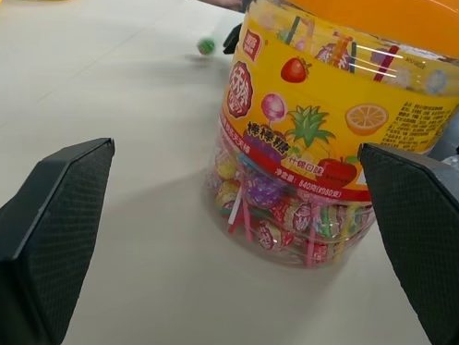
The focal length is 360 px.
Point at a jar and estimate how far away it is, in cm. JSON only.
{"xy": [354, 92], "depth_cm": 16.6}
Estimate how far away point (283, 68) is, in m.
0.179
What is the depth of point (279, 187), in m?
0.214
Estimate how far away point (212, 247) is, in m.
0.262
